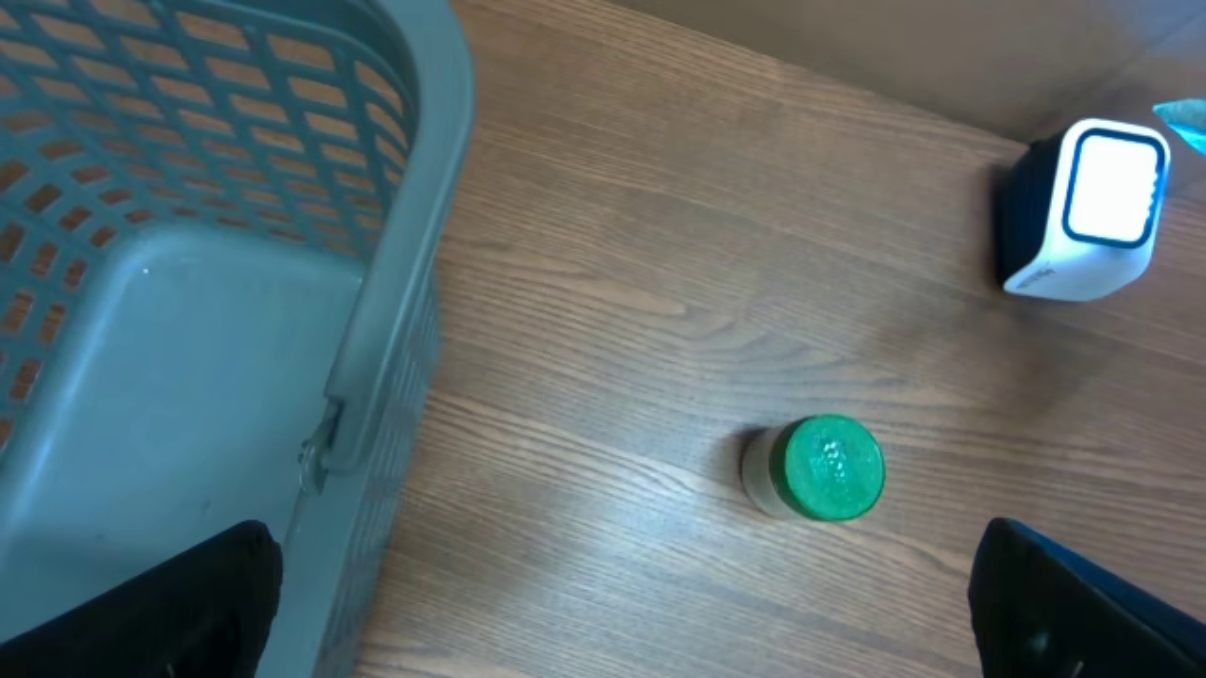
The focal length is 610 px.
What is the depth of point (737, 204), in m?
0.509
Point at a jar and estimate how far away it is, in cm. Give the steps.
Location: (814, 469)
Opposite edges: (813, 417), (813, 518)
Apparent size = 518 − 417 = 101 px
Physical size ≈ 6.1 cm
Depth = focal length × physical size ÷ apparent size = 610 × 6.1 ÷ 101 = 36.8 cm
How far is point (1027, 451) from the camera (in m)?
0.483
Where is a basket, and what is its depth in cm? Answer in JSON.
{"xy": [228, 172], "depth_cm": 34.7}
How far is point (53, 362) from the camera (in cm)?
38.2
